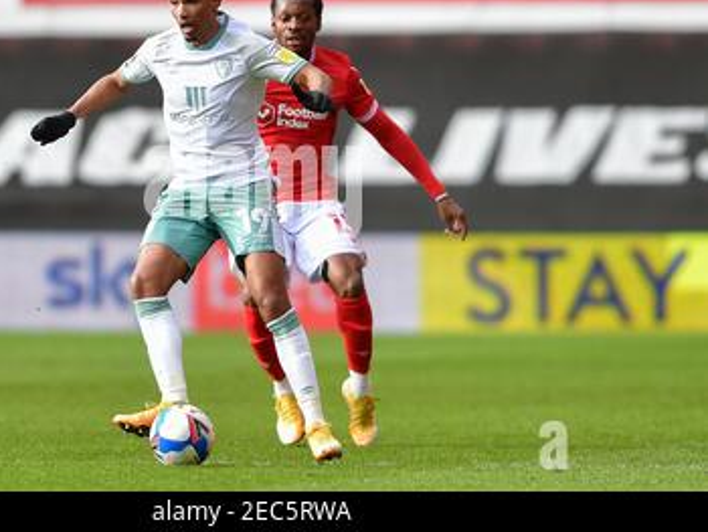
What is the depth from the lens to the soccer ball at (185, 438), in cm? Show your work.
Opposite edges: (149, 434), (214, 434)
True span across the view: about 24.3 cm
Apparent span = 214 - 149 = 65 px
Focal length: about 2240 px
Depth = focal length * true span / apparent span = 2240 * 24.3 / 65 = 837.4 cm
